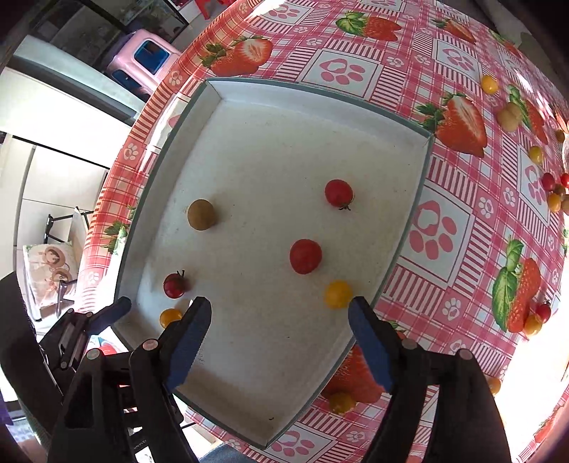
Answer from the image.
Q1. Tell me if the red tomato at (305, 256) is wider than 4.9 cm. Reply YES or NO.
A1. NO

Q2. Estimate how far from the lens the yellow fruit at (338, 295) is. Tell me briefly.
A2. Estimated at 14 cm.

Q3. Where along the depth axis is the yellow tomato at (169, 315), counting from the camera? Tell me briefly.
A3. Maybe 17 cm.

